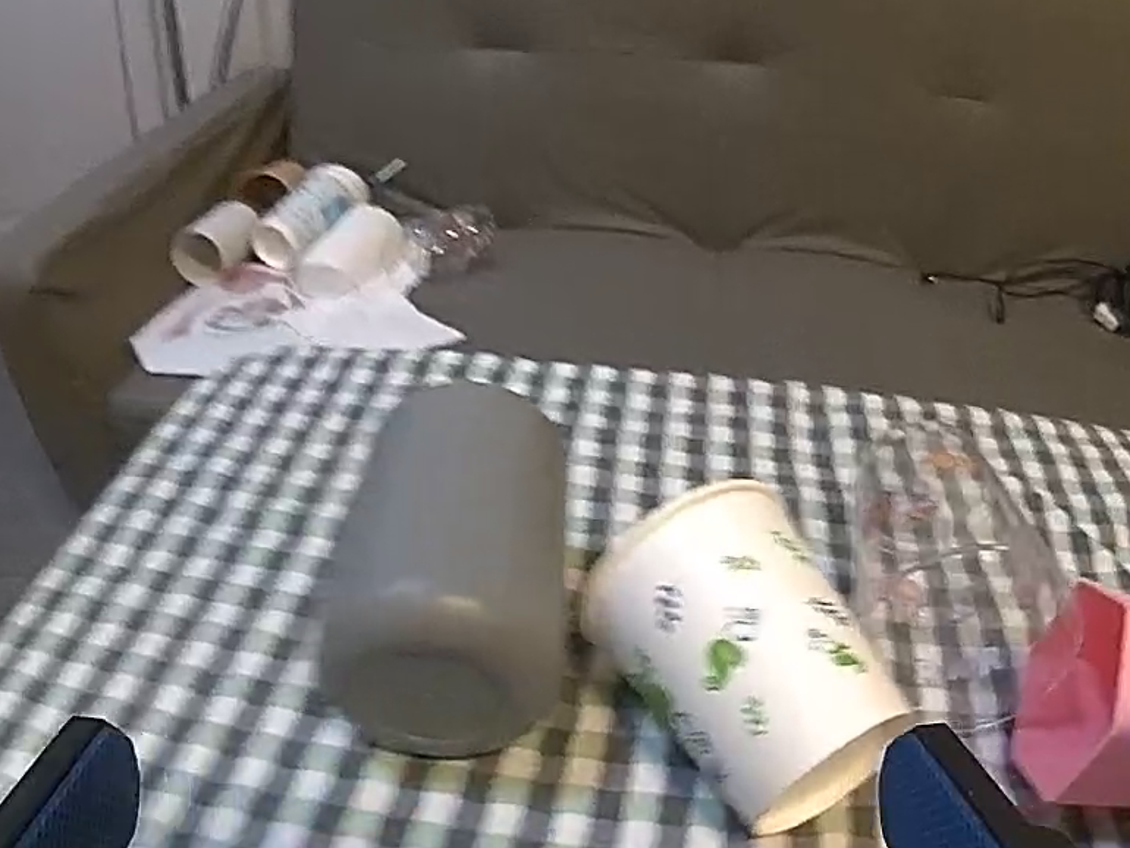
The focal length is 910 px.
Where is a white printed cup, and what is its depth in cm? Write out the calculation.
Location: (715, 609)
Opposite edges: (654, 715), (840, 597)
Apparent span = sqrt((840 - 654)**2 + (715 - 597)**2) = 220 px
Physical span ~ 6.0 cm
Depth = focal length * physical span / apparent span = 910 * 6.0 / 220 = 24.8 cm
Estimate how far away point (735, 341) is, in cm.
87.6
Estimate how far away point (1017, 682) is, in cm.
27.1
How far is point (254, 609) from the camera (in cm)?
30.7
